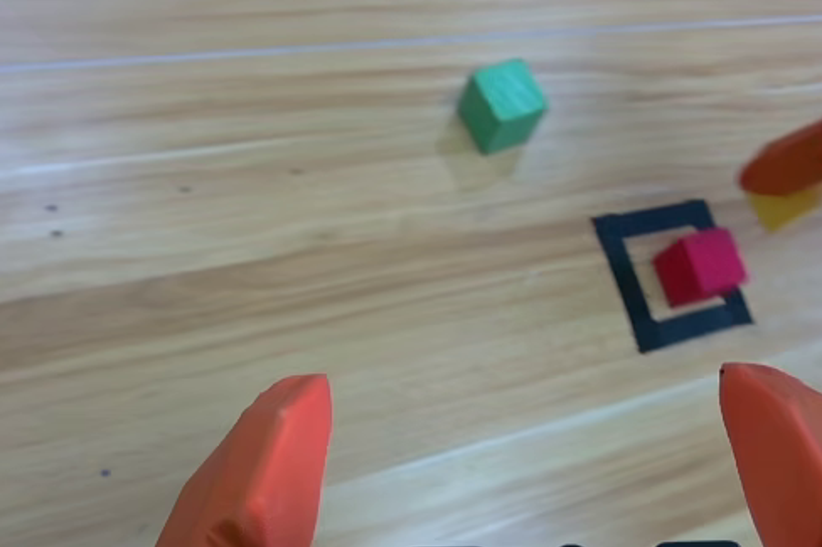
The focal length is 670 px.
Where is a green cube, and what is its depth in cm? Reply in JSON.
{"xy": [501, 106], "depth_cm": 42.1}
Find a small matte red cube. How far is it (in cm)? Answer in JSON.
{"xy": [699, 268], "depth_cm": 43.2}
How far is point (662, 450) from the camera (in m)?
0.434
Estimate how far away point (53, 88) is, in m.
0.384
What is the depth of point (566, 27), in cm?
51.0
